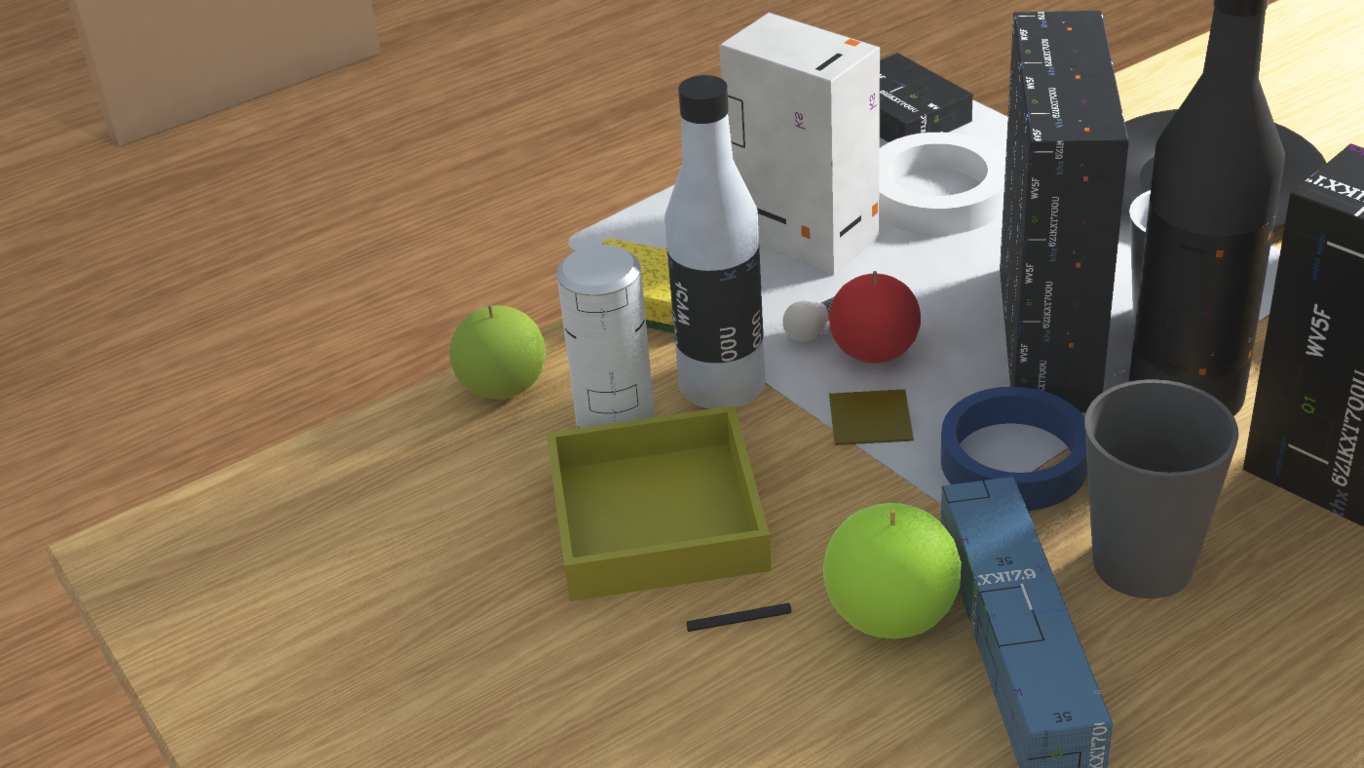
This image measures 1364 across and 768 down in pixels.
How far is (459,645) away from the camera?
1.072m

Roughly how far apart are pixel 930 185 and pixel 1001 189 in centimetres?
7.1

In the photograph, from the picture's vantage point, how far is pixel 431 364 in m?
2.805

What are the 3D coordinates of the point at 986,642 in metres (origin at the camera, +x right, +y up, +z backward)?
(0.172, -0.146, -1.019)

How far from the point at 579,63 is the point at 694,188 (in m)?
2.456

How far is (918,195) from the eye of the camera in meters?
1.372

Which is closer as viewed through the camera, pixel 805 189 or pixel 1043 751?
pixel 1043 751

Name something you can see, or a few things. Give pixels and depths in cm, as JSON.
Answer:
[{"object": "box", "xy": [1061, 203], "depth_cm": 109.8}, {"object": "cup", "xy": [1151, 506], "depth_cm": 100.9}]

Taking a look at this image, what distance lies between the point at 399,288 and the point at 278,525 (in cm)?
183.2

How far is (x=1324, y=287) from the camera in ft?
3.387

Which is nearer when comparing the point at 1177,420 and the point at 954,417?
the point at 1177,420

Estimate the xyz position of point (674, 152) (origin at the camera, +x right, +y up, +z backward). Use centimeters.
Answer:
(-1.3, 41.6, -324.6)

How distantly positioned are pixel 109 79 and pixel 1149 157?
2.384m

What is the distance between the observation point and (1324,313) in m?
1.041

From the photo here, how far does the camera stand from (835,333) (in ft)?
4.062

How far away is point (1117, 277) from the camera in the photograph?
1.315 meters

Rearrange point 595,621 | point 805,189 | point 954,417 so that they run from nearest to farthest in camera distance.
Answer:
point 595,621 → point 954,417 → point 805,189

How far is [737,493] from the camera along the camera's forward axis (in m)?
1.156
